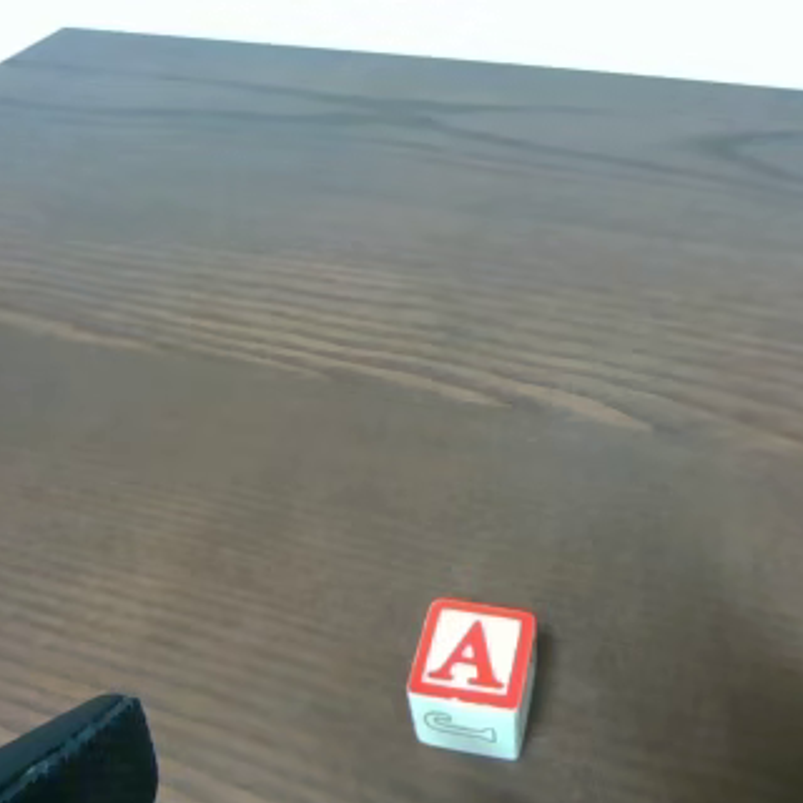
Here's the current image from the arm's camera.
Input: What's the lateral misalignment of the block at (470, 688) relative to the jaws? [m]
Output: Estimate: 0.012 m left.
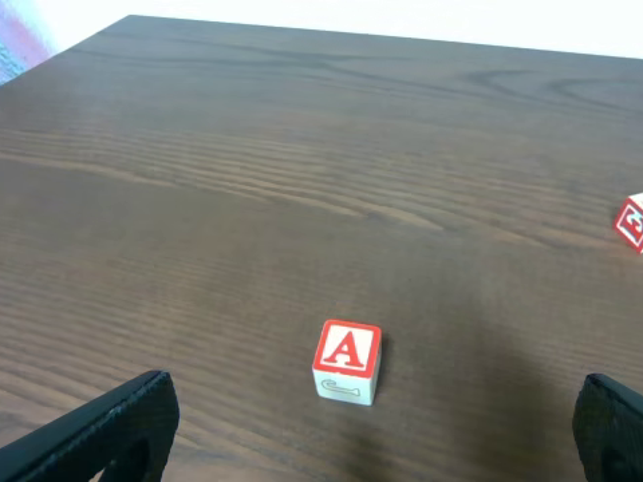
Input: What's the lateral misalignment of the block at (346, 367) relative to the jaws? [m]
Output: Estimate: 0.012 m left.
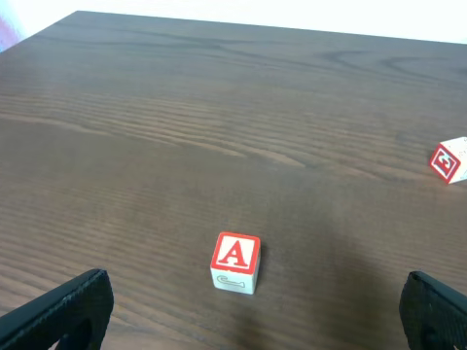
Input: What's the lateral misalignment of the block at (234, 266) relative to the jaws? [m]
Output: Estimate: 0.012 m left.
